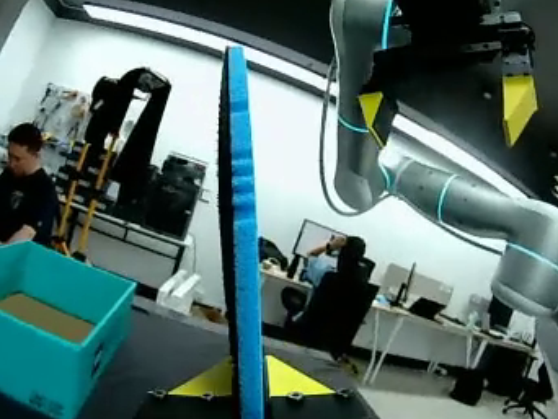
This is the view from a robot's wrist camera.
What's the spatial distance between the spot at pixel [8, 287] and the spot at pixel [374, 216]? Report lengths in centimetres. About 340 cm apart.
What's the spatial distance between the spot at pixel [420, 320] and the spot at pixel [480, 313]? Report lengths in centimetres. About 141 cm apart.
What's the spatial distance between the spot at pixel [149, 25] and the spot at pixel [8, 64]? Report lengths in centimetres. About 147 cm apart.
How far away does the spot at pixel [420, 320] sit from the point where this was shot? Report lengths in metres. Around 3.05 m.
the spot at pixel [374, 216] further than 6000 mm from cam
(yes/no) No
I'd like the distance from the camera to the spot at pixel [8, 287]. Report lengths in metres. The depth is 0.59 m.
